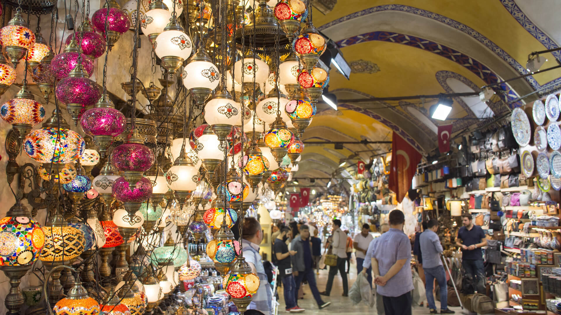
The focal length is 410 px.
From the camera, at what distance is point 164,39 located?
4.66 ft

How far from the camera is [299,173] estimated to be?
2828cm

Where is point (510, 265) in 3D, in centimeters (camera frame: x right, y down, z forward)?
(312, 147, 561)

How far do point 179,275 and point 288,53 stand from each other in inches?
59.7

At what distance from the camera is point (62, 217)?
4.04 feet

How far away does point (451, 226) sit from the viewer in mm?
9125

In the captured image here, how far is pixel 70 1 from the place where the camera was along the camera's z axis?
1.57 meters

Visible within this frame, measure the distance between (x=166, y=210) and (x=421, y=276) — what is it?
6608 mm

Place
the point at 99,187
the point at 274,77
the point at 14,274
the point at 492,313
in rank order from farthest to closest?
the point at 492,313 > the point at 274,77 > the point at 99,187 > the point at 14,274

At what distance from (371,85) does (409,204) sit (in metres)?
4.54

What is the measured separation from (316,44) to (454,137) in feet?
26.0

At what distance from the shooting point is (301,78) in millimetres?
1857

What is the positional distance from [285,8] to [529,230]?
566 cm

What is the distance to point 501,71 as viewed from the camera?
6.19 m

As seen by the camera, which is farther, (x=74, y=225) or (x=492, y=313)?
(x=492, y=313)

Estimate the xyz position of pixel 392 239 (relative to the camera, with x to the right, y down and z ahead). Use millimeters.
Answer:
(1040, 768, 3854)

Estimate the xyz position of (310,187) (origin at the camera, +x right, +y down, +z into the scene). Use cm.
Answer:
(262, 260, 3591)

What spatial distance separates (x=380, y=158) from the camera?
490 inches

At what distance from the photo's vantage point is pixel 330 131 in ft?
50.3

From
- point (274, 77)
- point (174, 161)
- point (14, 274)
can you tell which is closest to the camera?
point (14, 274)

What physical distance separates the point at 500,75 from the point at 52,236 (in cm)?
663

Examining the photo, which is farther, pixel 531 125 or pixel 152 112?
pixel 531 125

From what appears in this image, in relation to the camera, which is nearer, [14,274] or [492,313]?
[14,274]
